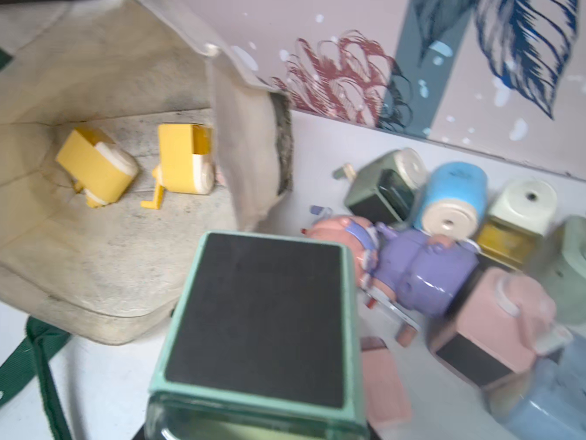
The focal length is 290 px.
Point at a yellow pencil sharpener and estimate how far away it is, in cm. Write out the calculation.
Pixel: (184, 173)
Opposite edges: (160, 163), (214, 176)
Size in pixels = √((214 − 160)² + (176 − 163)²) = 56 px
True size ≈ 7.2 cm
Depth = focal length × true size / size in pixels = 290 × 7.2 / 56 = 37.3 cm
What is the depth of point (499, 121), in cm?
43.7
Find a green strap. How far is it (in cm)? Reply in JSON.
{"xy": [45, 339], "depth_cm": 29.9}
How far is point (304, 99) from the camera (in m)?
0.570
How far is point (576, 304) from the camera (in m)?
0.263
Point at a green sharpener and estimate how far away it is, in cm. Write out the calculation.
Pixel: (256, 410)
Opposite edges: (163, 348), (361, 374)
Size in pixels = √((361 − 163)² + (374 − 348)²) = 200 px
True size ≈ 4.9 cm
Depth = focal length × true size / size in pixels = 290 × 4.9 / 200 = 7.1 cm
